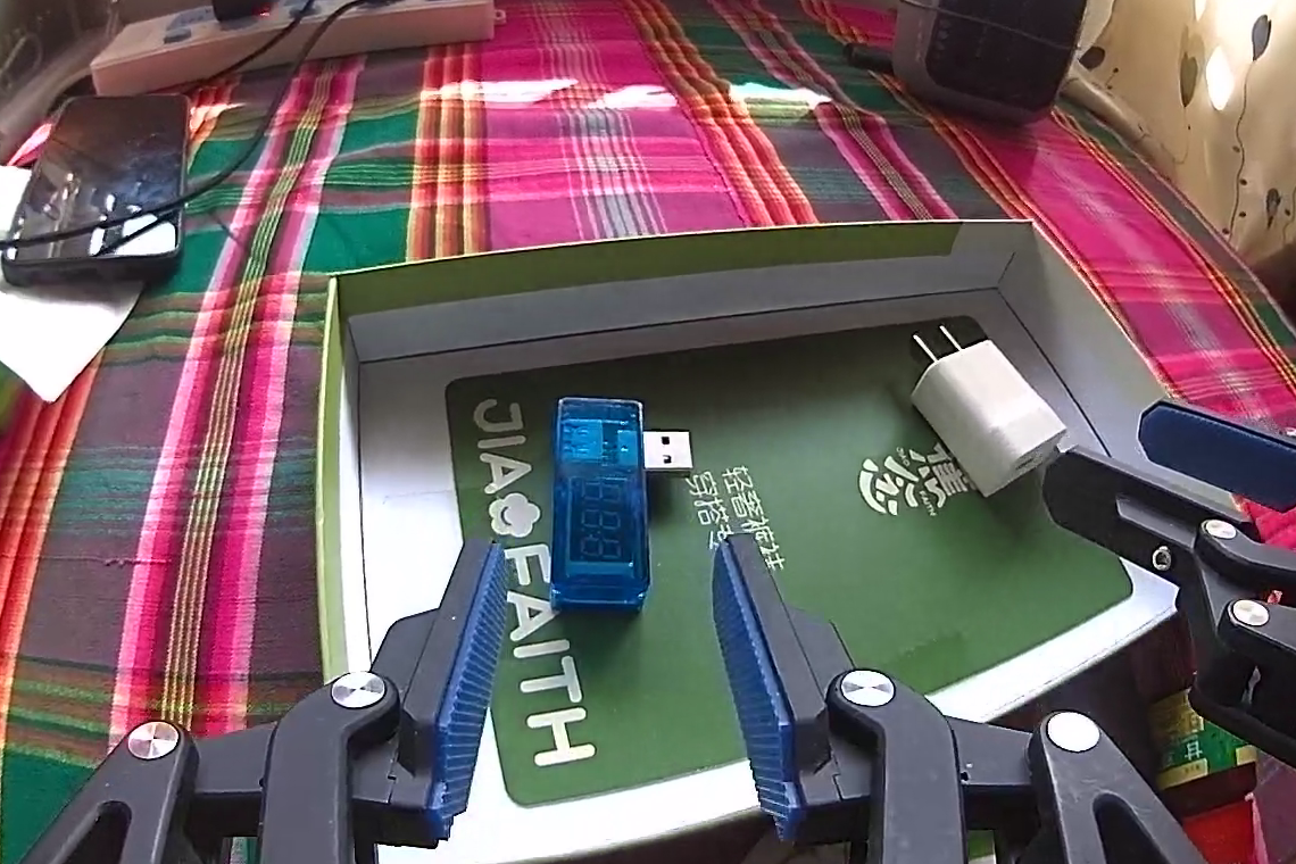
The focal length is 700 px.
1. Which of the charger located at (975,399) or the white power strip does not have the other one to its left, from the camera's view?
The white power strip
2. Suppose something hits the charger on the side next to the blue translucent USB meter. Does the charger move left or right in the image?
Right
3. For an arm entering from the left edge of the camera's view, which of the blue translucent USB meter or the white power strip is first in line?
The white power strip
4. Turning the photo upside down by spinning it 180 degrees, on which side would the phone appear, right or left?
Right
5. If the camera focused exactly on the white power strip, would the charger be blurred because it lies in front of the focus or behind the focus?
In front of the focus
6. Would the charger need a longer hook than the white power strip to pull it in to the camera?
No
